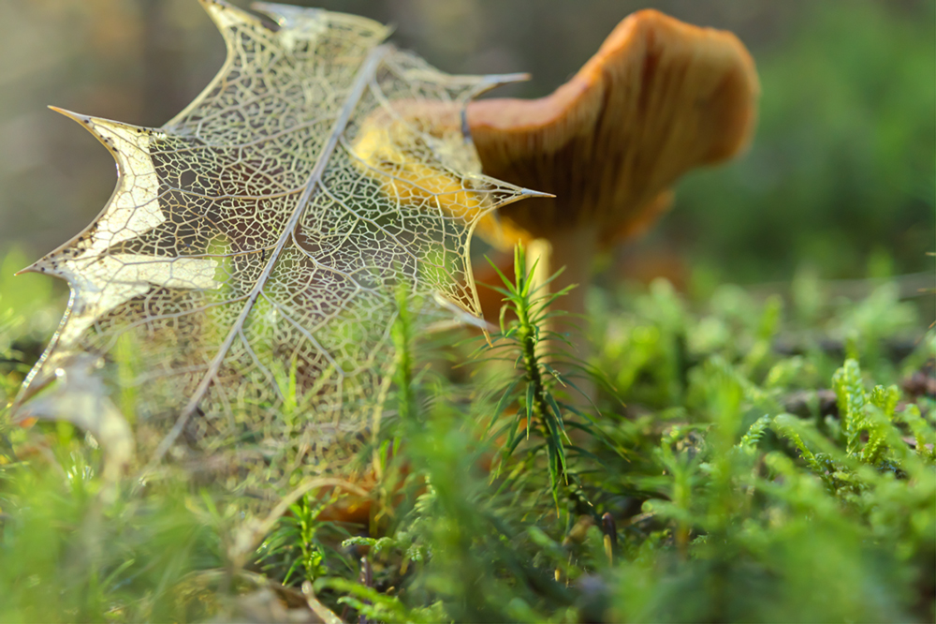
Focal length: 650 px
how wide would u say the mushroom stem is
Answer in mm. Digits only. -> 8
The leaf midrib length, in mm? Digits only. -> 51
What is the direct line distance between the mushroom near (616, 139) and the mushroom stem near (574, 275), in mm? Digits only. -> 22
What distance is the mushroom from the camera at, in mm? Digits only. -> 88
